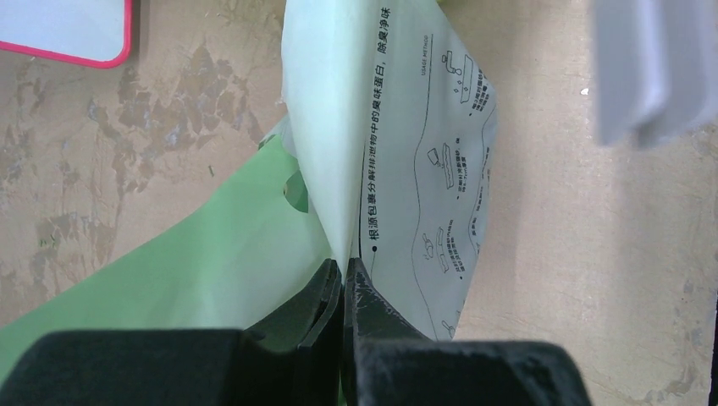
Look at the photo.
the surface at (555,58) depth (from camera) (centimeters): 28.1
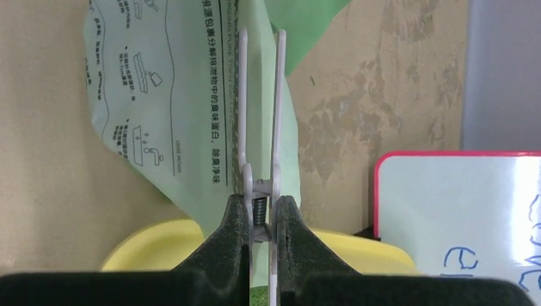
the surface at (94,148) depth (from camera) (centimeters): 32.4
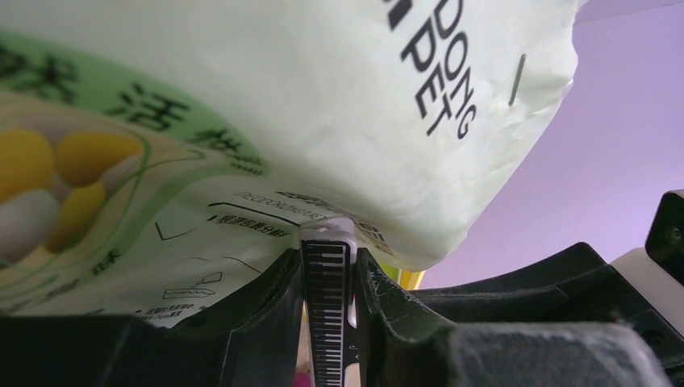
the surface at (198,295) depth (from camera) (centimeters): 13.6
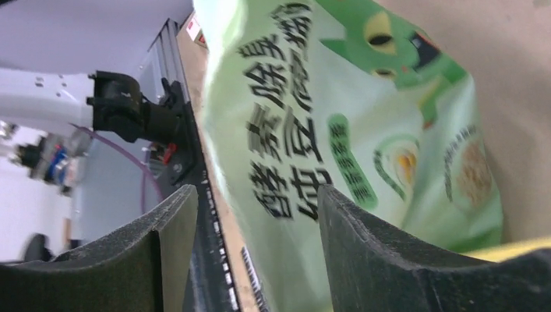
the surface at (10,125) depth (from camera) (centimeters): 137.4
